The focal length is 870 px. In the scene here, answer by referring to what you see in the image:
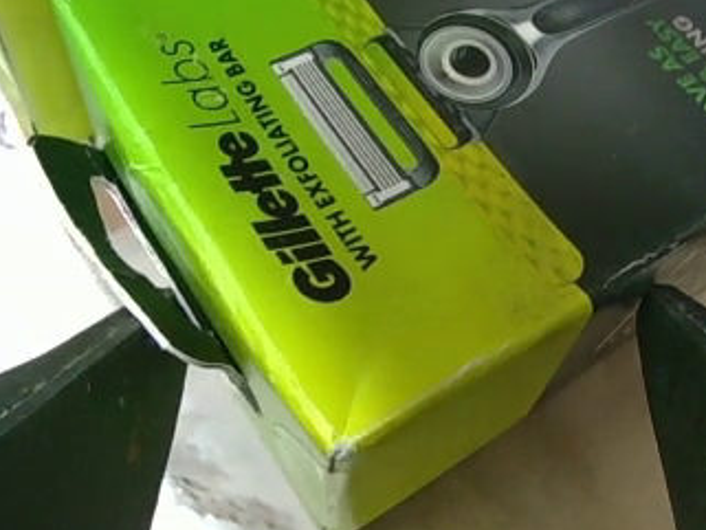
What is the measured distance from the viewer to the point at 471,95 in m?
0.14

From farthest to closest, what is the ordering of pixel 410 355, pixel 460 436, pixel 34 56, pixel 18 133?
pixel 18 133, pixel 34 56, pixel 460 436, pixel 410 355

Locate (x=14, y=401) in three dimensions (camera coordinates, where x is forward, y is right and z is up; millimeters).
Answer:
(101, -37, -15)

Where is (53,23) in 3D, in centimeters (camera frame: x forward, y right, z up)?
(16.1, -5.4, 4.4)

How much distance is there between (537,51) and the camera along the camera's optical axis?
0.483 feet

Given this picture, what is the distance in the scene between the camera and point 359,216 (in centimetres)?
12.9

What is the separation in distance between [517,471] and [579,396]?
0.069ft

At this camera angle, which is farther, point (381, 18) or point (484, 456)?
point (484, 456)

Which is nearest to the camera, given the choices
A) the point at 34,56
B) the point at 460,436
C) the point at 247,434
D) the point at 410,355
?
the point at 410,355

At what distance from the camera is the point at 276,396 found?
12.2cm

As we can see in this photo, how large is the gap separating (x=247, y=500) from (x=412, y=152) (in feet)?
0.90

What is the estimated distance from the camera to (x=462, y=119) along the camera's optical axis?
0.14 metres

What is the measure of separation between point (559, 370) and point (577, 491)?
0.03 metres

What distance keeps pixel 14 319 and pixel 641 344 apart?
1.079 ft

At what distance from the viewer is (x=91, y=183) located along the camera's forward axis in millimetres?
158

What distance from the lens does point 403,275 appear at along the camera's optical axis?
4.90 inches

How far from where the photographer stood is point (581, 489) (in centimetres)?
17.1

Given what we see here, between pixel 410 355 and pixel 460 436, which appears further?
pixel 460 436

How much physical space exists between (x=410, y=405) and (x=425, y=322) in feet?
0.04

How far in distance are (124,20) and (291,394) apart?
0.07 meters

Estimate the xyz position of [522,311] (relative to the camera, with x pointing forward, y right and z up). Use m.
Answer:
(0.123, 0.024, -0.007)

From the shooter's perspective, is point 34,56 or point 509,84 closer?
point 509,84

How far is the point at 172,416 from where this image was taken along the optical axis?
147 mm
